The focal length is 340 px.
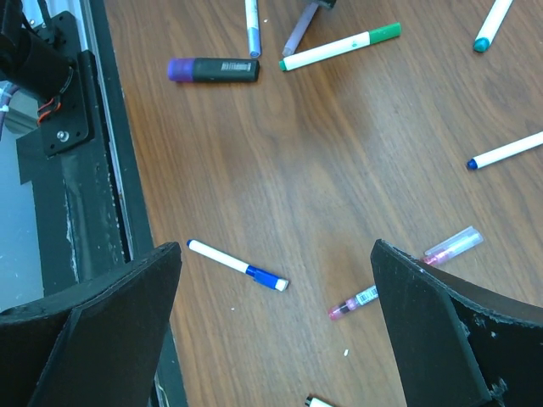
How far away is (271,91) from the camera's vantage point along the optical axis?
0.35 meters

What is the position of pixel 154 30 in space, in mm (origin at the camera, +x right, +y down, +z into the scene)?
(-154, -222, 412)

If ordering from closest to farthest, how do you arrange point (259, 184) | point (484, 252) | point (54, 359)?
point (54, 359) < point (484, 252) < point (259, 184)

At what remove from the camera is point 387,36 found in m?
0.32

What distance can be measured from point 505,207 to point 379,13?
0.733 ft

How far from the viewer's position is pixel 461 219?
0.28 metres

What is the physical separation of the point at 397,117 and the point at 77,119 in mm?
370

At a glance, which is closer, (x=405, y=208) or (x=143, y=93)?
(x=405, y=208)

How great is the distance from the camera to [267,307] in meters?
0.31

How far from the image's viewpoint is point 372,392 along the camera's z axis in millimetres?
276

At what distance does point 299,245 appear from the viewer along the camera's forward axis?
0.31 metres

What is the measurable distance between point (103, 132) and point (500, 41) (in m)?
0.43

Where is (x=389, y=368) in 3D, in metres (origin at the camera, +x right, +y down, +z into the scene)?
(0.093, 0.133, 0.275)

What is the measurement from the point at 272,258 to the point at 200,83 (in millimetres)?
215

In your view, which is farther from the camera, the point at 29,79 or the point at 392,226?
the point at 29,79

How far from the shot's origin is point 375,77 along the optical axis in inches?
12.74

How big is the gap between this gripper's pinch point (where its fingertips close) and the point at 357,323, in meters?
0.18

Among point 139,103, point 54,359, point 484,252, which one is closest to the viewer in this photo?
point 54,359

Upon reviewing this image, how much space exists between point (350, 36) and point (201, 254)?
0.27 m

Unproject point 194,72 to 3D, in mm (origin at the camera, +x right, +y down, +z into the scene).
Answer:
(-92, -150, 365)

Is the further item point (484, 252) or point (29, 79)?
point (29, 79)

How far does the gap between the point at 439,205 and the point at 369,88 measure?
13.0 cm

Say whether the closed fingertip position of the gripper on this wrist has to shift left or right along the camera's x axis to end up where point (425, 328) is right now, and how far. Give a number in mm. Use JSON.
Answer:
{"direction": "right", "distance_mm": 44}

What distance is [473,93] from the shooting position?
296mm

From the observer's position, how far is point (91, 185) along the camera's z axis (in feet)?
1.28

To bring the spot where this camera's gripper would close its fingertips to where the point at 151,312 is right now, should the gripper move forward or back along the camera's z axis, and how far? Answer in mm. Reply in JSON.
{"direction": "back", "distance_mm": 33}

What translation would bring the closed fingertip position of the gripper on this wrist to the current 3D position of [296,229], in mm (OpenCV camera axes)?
(19, 2, 169)
